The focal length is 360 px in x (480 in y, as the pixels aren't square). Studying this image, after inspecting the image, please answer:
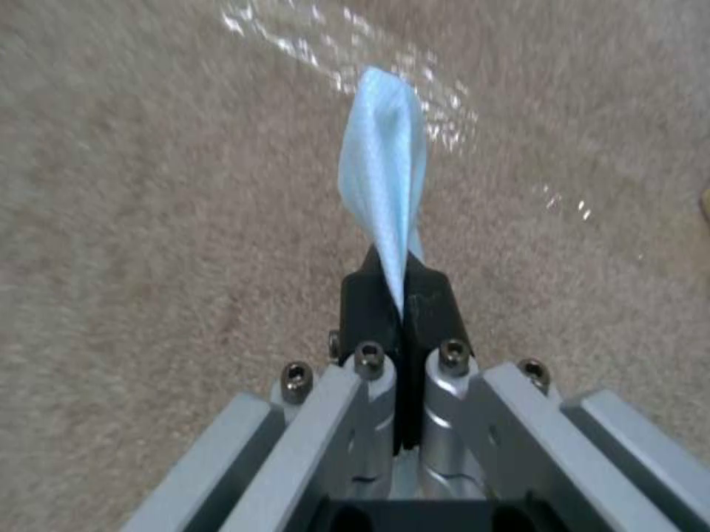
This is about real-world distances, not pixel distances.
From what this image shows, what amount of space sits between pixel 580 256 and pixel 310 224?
161 millimetres

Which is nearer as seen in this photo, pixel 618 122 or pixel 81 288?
pixel 81 288

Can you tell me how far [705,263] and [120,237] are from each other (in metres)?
0.342

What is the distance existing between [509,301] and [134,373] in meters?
0.188

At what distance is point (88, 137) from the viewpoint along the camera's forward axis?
16.7 cm

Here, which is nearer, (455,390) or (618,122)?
(455,390)

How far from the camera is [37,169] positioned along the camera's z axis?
0.526ft

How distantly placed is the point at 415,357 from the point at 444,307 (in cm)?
1.6

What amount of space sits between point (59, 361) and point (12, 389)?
0.057ft

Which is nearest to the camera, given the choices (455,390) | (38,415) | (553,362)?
(455,390)

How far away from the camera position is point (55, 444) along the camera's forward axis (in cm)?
14.8

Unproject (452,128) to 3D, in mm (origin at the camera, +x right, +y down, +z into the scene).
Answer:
(56, -59, 208)

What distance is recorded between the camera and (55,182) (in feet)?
0.529

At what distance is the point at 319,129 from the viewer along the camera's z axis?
0.627 ft

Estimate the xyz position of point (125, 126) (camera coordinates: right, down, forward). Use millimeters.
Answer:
(-110, -49, 171)

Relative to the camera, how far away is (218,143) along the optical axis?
0.587 ft

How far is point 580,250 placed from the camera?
0.214 metres

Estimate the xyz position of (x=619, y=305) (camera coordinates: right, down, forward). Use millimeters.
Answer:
(158, 19, 215)

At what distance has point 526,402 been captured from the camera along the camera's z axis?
0.237ft

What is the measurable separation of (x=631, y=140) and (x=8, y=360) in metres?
0.349

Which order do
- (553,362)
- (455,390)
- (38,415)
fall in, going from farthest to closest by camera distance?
1. (553,362)
2. (38,415)
3. (455,390)

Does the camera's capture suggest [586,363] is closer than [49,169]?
No

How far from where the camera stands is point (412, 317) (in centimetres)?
10.6
